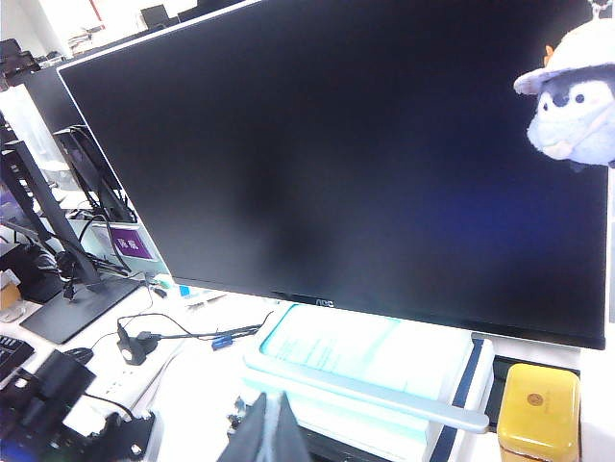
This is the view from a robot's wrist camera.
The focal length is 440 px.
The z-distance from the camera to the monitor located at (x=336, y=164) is 37.5 cm.
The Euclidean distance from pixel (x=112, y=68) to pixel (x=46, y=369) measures 32.8 cm.
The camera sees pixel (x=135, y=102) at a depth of 46.0 cm.
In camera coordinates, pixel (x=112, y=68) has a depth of 44.8 cm.
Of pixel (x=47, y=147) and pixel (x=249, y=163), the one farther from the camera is pixel (x=47, y=147).
